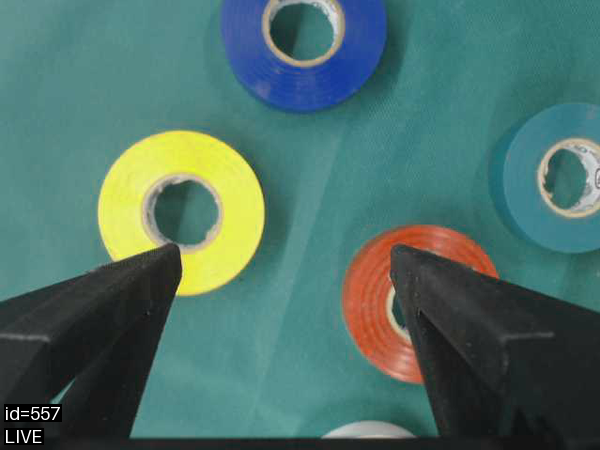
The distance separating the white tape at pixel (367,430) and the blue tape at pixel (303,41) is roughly 182 mm.
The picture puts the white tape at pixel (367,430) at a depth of 283 mm.
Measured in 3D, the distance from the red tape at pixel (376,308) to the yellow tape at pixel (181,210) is 100 mm.
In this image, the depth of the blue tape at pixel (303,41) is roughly 278 mm.
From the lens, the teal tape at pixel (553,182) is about 290 mm away.
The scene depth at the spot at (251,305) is 288 mm.
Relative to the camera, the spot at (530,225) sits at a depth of 278 mm.
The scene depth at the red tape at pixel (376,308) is 275 mm.
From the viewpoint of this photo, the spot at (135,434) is 287 mm away.
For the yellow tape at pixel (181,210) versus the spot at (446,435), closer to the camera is the spot at (446,435).
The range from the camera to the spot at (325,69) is 265 mm.
